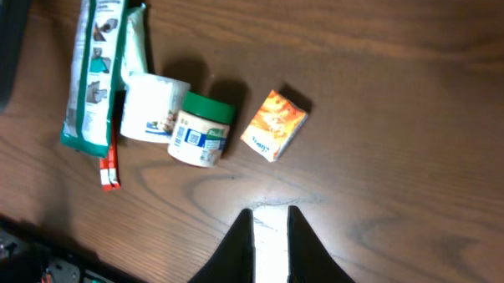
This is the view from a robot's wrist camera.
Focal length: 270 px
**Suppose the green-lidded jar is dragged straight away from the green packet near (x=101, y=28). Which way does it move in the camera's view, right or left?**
right

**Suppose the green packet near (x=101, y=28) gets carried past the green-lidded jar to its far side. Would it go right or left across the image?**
right

